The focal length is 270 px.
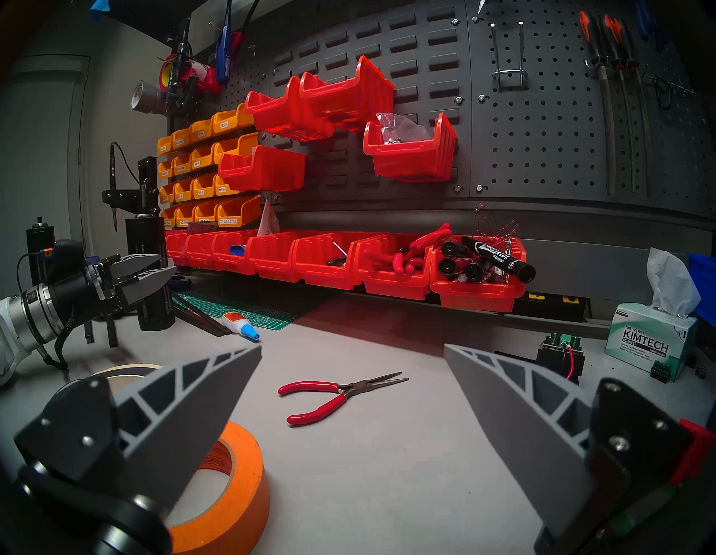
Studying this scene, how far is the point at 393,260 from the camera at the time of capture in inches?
14.63

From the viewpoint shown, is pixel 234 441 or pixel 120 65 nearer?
pixel 234 441

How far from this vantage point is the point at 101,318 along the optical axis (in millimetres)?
480

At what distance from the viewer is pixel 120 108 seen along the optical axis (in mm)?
1271

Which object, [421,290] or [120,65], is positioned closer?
[421,290]

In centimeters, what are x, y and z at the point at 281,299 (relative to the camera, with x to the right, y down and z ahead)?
(-16.9, 5.6, 62.9)

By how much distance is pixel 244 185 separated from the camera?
51.1 cm

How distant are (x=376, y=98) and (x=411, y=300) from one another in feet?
1.317

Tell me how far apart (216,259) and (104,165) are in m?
1.805

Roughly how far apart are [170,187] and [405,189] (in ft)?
2.347

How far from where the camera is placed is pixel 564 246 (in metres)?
0.370

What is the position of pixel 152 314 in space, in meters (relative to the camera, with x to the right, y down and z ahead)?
(-0.350, 0.068, 0.437)

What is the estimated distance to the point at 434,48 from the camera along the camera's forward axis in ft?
1.398

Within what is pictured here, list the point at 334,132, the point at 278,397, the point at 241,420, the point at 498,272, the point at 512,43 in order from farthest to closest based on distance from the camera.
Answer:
the point at 334,132 → the point at 512,43 → the point at 498,272 → the point at 278,397 → the point at 241,420

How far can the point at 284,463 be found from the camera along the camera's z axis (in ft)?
0.655

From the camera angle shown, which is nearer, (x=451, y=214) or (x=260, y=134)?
(x=451, y=214)

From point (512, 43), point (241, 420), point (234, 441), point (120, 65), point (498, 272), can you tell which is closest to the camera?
point (234, 441)

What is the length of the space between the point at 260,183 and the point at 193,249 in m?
0.228

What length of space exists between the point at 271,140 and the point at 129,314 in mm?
505

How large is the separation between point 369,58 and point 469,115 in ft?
0.761

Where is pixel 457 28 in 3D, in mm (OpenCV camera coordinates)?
(183, -435, 399)

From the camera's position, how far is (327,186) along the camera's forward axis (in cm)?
58.0

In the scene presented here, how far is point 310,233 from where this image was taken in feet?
1.892
